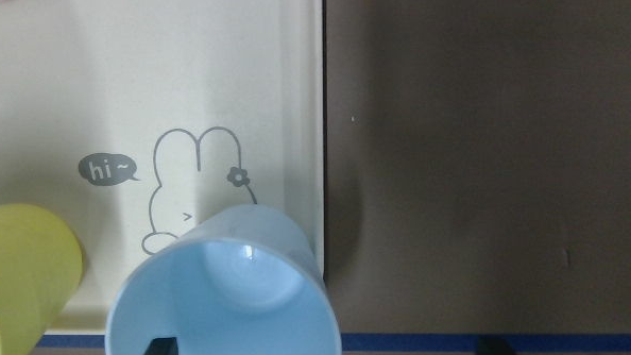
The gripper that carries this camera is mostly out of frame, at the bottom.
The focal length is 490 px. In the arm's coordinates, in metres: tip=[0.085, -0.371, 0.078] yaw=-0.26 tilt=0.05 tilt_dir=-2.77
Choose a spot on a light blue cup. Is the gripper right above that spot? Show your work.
Light blue cup: at (238, 290)
Where the gripper would land: (331, 347)
Offset right in the image ~ -0.044 m
Offset up in the image ~ -0.013 m, after correcting for the viewing angle (in raw pixels, the point is above the landing spot)
Image right, in the arm's axes = (cos(yaw), sin(yaw)) = (cos(-0.26), sin(-0.26)) = (0.966, -0.257)
Image up, in the arm's axes = (-sin(yaw), cos(yaw)) = (0.257, 0.966)
Move = offset right * image right + offset up * image up = -0.044 * (0.966, -0.257) + (-0.013) * (0.257, 0.966) = (-0.046, -0.001) m
New position = tip + move = (0.085, -0.371) + (-0.046, -0.001) = (0.039, -0.372) m
Distance to move = sqrt((-0.046)**2 + (-0.001)**2) = 0.046 m
Lined up (within 0.02 m)? 0.046 >= 0.02, so no
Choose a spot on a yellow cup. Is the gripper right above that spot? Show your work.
Yellow cup: at (16, 254)
Where the gripper would land: (331, 347)
Offset right in the image ~ -0.120 m
Offset up in the image ~ 0.024 m
Image right, in the arm's axes = (cos(yaw), sin(yaw)) = (cos(-0.26), sin(-0.26)) = (0.966, -0.257)
Image up, in the arm's axes = (-sin(yaw), cos(yaw)) = (0.257, 0.966)
Move = offset right * image right + offset up * image up = -0.120 * (0.966, -0.257) + 0.024 * (0.257, 0.966) = (-0.110, 0.054) m
New position = tip + move = (0.085, -0.371) + (-0.110, 0.054) = (-0.025, -0.317) m
Distance to move = sqrt((-0.110)**2 + 0.054**2) = 0.123 m
Lined up (within 0.02 m)? 0.123 >= 0.02, so no
